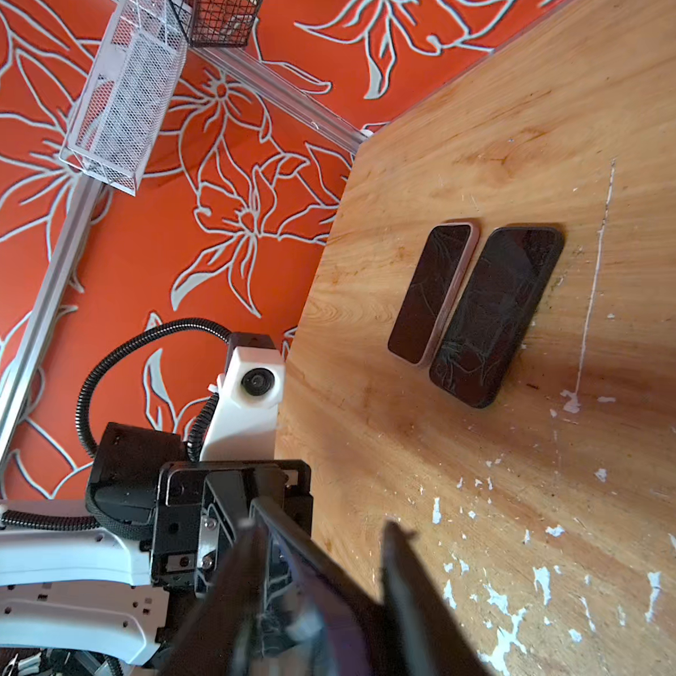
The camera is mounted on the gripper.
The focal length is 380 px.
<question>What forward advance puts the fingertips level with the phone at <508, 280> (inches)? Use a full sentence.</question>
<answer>Looking down the gripper's axis, the fingertips are behind the phone at <508, 280> by 9.6 inches.</answer>
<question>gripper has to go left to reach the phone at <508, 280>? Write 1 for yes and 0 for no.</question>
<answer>0</answer>
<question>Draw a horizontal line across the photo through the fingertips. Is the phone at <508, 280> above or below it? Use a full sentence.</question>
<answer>In the photo, the phone at <508, 280> is above the fingertips.</answer>
